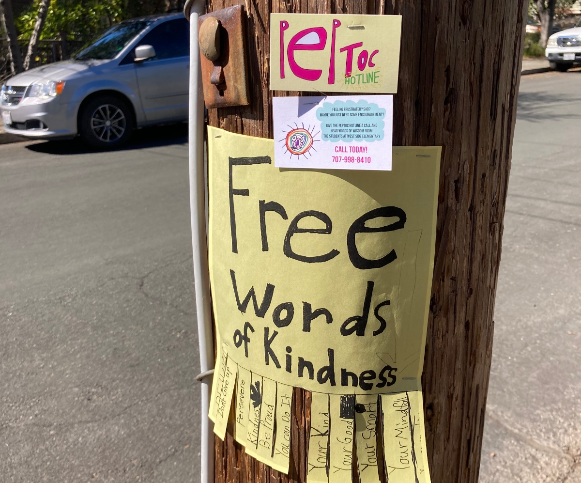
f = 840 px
The rusty metal bracket at (223, 57) is how far from point (448, 236)? (in mm) Leave out the unit. 247
The cardboard sign at (334, 53) is how far from the white flyer card at (334, 132)? (in mm) Leave out the unit. 64
The yellow paper sign at (321, 304) is how far from the paper tear-off strip at (218, 380)? (in mm) Leave out the unit. 161
